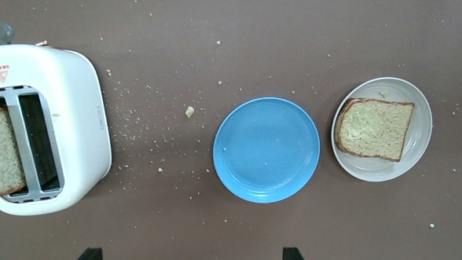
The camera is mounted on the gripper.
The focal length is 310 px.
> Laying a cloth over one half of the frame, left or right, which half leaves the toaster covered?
Left.
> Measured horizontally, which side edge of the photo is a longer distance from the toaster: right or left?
Right.
